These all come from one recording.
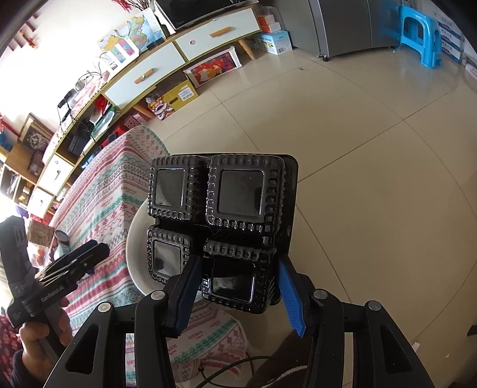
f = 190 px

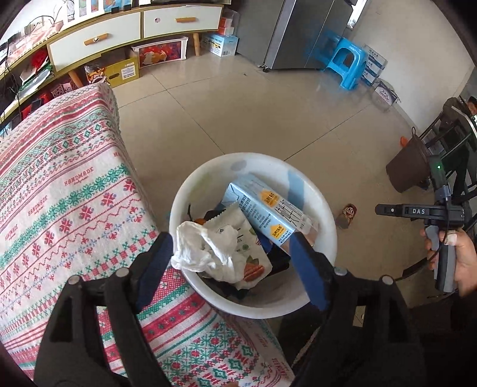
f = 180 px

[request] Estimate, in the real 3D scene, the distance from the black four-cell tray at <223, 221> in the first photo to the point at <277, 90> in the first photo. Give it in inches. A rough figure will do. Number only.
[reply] 35
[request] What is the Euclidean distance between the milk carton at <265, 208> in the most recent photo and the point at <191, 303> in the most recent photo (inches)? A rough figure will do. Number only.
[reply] 5
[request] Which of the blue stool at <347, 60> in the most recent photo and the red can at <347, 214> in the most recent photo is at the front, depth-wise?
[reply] red can
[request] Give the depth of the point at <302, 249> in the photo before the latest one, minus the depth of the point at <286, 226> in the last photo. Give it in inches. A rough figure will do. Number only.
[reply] 11
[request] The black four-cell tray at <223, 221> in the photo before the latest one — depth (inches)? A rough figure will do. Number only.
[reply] 4
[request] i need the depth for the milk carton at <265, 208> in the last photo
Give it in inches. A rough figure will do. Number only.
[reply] 8
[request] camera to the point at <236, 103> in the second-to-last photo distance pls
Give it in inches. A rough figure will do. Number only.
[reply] 33
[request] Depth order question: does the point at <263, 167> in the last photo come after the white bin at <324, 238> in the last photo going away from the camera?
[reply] yes
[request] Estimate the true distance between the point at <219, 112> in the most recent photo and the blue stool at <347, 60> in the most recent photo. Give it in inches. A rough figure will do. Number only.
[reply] 67
